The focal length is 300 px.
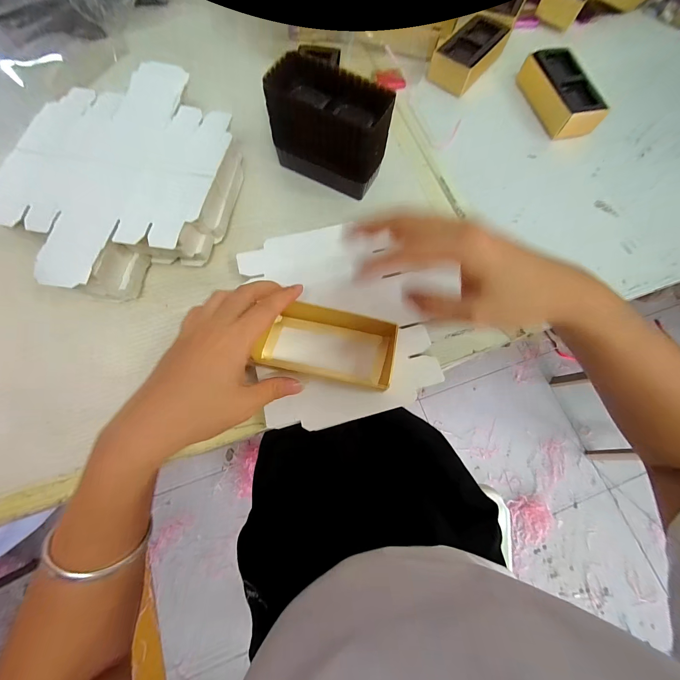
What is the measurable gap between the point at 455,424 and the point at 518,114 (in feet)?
2.85

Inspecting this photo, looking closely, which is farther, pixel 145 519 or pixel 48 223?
pixel 48 223

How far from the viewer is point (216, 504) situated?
0.89 meters

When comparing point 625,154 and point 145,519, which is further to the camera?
point 625,154

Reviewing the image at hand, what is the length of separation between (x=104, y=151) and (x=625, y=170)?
0.58 metres

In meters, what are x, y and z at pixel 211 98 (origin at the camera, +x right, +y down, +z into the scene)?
(-0.152, -0.286, 0.350)

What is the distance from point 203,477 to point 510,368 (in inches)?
41.77

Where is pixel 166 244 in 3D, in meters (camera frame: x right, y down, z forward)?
(-0.149, -0.082, 0.254)

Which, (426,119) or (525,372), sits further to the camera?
(525,372)

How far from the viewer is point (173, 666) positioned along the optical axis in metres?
0.76

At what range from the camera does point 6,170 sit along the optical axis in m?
0.27

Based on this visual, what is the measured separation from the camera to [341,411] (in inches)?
10.19

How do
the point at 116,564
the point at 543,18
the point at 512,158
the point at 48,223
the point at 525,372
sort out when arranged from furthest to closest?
the point at 525,372 → the point at 543,18 → the point at 512,158 → the point at 48,223 → the point at 116,564

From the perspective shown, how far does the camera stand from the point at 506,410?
3.298 ft

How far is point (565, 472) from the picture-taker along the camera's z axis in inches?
36.94

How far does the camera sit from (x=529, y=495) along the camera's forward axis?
0.90 m

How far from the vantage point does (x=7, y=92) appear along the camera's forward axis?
344 millimetres

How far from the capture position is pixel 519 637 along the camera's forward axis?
0.663 ft

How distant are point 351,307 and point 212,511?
2.950 feet

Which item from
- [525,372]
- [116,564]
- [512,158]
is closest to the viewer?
[116,564]

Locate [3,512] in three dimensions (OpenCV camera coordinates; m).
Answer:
(-0.268, 0.137, 0.235)

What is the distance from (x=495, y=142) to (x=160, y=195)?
386 millimetres

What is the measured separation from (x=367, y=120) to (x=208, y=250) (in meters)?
0.20
